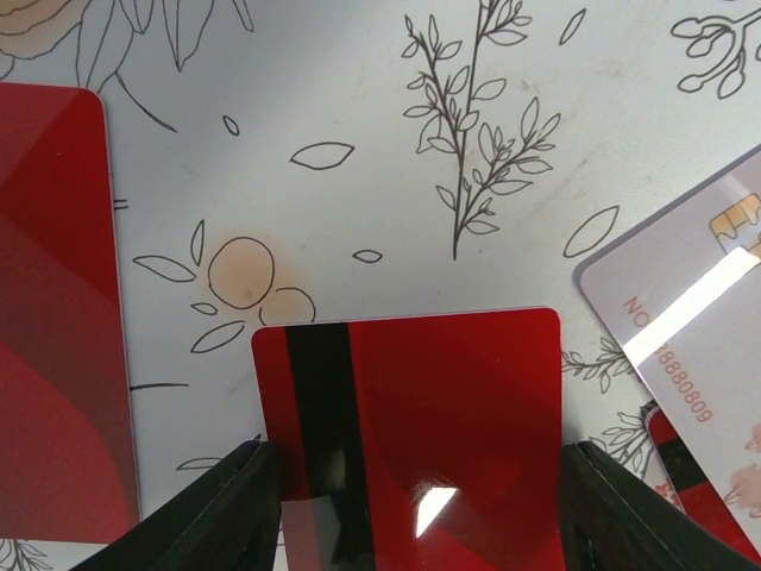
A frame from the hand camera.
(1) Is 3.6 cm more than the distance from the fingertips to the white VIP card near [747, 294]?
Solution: No.
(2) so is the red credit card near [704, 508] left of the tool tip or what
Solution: No.
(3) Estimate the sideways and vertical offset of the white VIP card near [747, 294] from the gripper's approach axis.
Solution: Right: 5.5 cm; up: 3.4 cm.
